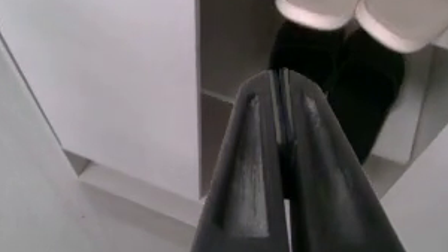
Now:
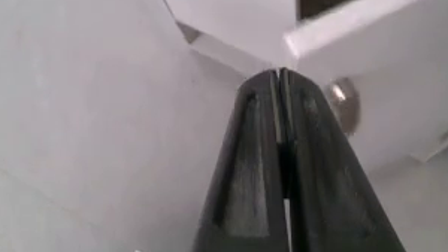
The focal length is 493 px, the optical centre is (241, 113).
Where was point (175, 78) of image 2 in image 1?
[61, 214]
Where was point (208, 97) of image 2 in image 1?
[99, 233]
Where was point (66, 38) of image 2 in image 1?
out of view
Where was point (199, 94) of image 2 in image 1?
[89, 230]
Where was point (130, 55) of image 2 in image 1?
[8, 192]
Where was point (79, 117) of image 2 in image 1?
out of view
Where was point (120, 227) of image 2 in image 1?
out of view
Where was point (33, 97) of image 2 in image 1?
out of view
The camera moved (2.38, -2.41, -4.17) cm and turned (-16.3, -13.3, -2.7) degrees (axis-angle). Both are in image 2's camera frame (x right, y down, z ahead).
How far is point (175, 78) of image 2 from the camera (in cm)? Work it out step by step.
Match in image 1: (61, 214)
Lens distortion: small
Corrected for the turn = (61, 214) rotated by (16.3, 13.3, 2.7) degrees = (184, 65)
Disparity in y = 65 - 78 = -13 px
Pixels from centre = 65 - 113 = -48 px
Depth = (focal length × move down - pixels from centre × move ahead) / disparity = (493 × (-2.41) - (-48) × (-4.17)) / (-13) = (-1188.13 - 200.16) / (-13) = -1388.29 / (-13) = 106.8 cm
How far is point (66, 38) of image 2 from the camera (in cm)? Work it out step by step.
Match in image 1: out of view, so can't triangulate
Estimated depth ≈ 114.9 cm
